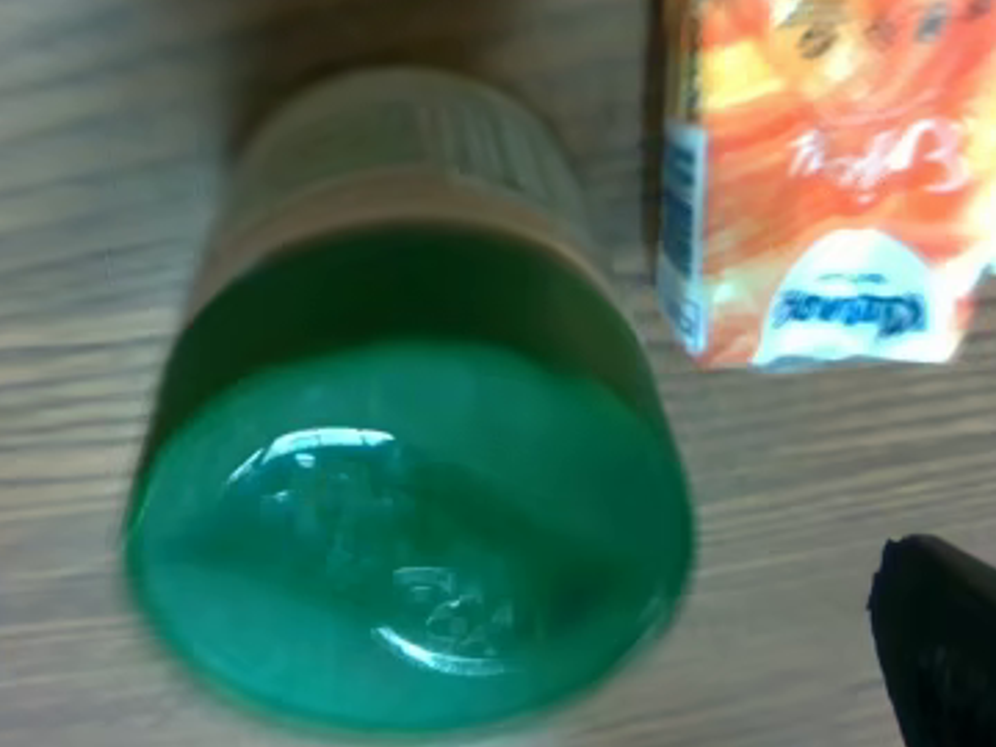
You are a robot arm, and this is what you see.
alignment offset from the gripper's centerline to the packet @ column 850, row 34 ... 6.0 centimetres to the right / 4.4 centimetres up
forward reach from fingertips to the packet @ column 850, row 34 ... 6.5 centimetres
